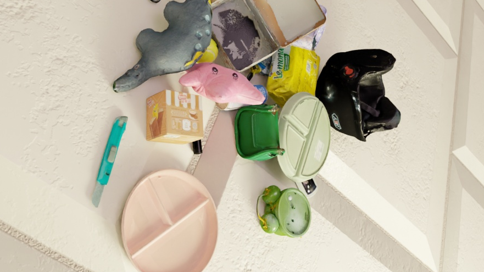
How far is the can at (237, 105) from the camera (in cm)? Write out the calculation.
Edge pixels: (216, 104), (268, 93)
True span across the view ≈ 12.7 cm
Span in pixels = √((268 − 216)² + (104 − 93)²) = 53 px
Focal length ≈ 500 px
Distance from the camera = focal length × true span / span in pixels = 500 × 12.7 / 53 = 119.8 cm
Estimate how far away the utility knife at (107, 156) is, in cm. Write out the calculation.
Edge pixels: (122, 116), (93, 205)
True span across the view ≈ 17.9 cm
Span in pixels = √((122 − 93)² + (205 − 116)²) = 94 px
Distance from the camera = focal length × true span / span in pixels = 500 × 17.9 / 94 = 95.2 cm
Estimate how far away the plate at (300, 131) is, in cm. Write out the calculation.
Edge pixels: (305, 92), (301, 182)
True span across the view ≈ 23.0 cm
Span in pixels = √((305 − 301)² + (182 − 92)²) = 90 px
Distance from the camera = focal length × true span / span in pixels = 500 × 23.0 / 90 = 127.8 cm
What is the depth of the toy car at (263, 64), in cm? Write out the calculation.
Edge pixels: (253, 70), (272, 57)
True span across the view ≈ 5.9 cm
Span in pixels = √((272 − 253)² + (70 − 57)²) = 23 px
Distance from the camera = focal length × true span / span in pixels = 500 × 5.9 / 23 = 128.3 cm
